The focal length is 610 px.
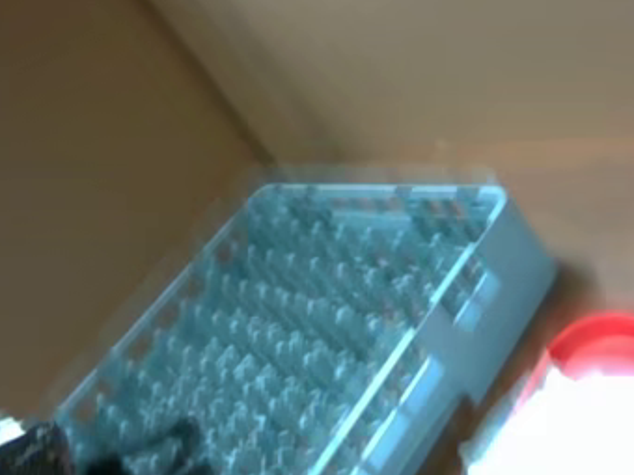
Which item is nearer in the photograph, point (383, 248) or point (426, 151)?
point (383, 248)

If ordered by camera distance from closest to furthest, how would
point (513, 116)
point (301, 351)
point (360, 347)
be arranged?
point (360, 347) < point (301, 351) < point (513, 116)

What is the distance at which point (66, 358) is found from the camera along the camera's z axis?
2.970ft

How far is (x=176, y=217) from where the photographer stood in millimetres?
998

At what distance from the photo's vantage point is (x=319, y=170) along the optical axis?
1.07m

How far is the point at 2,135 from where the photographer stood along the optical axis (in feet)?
2.87

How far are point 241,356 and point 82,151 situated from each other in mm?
421

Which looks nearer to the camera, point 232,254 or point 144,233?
point 232,254

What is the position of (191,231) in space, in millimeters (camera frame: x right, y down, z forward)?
(-203, -9, 1010)

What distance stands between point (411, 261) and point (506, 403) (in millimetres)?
200

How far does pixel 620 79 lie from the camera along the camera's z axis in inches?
23.18

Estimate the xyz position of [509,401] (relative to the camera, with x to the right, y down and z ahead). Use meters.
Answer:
(0.160, 0.136, 0.491)

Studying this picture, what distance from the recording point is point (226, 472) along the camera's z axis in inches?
23.83

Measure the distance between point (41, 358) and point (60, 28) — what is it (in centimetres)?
48.0

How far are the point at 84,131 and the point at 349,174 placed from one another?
0.41 m

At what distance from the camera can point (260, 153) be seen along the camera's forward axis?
3.533 feet

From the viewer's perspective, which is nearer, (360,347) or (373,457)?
(373,457)

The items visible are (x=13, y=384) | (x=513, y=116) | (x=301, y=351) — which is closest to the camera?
(x=301, y=351)

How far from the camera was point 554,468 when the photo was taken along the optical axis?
0.41 meters

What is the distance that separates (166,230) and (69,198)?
0.494 ft

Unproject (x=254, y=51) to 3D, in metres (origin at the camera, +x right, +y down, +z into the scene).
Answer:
(-0.103, -0.313, 1.023)

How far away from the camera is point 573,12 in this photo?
1.858ft

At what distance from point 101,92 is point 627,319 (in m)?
0.80
